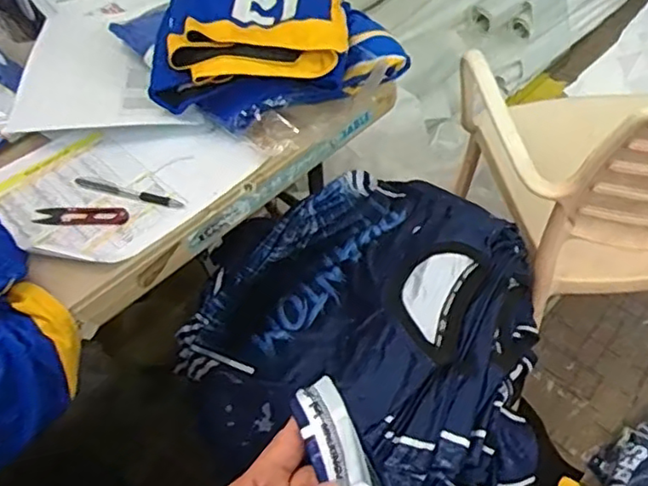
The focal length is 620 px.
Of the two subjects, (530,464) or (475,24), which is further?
(475,24)

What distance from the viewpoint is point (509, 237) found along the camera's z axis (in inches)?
34.69

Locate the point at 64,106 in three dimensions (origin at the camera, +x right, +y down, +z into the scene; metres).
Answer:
(-0.334, -0.176, 0.822)

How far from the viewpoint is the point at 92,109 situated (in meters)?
0.852

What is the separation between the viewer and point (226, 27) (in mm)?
714

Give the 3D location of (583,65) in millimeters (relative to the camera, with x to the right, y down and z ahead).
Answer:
(841, -573, 1949)

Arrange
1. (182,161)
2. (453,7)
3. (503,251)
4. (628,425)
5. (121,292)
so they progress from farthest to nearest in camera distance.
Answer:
(453,7) → (628,425) → (503,251) → (182,161) → (121,292)

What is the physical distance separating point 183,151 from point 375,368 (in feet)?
1.119

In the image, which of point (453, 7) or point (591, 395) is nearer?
point (591, 395)

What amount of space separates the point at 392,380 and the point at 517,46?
1387 mm

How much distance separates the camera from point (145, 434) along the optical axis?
1207 millimetres

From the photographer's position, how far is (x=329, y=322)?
2.659ft

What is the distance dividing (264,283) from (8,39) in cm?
47.1

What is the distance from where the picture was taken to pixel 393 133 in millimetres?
1327

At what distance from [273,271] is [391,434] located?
31.4 centimetres

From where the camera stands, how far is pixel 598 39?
6.563ft

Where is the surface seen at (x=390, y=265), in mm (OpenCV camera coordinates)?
(91, 30, 842)

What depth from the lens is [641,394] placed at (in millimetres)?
1260

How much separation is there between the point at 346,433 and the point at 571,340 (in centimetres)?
109.2

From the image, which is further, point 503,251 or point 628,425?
point 628,425

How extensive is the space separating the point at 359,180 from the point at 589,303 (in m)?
0.700

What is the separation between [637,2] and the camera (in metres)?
2.064

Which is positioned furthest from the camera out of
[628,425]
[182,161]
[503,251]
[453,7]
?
[453,7]
